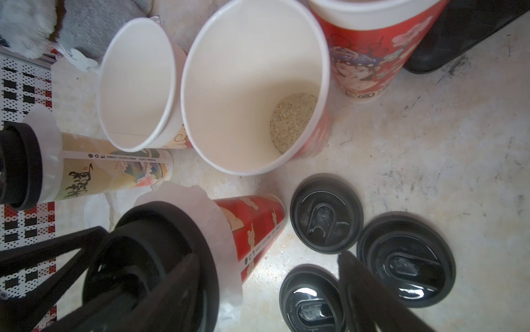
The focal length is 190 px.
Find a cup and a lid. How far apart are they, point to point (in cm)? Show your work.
Cup: at (258, 57), depth ≈ 13.2 cm
Lid: at (326, 209), depth ≈ 22.5 cm
Difference across the image ≈ 14.5 cm
Depth difference = 22.5 - 13.2 = 9.3 cm
Distance = sqrt(difference across the image^2 + depth difference^2) = sqrt(14.5^2 + 9.3^2) = 17.2 cm
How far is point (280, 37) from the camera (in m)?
0.110
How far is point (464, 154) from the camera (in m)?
0.189
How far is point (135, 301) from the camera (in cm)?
10.5
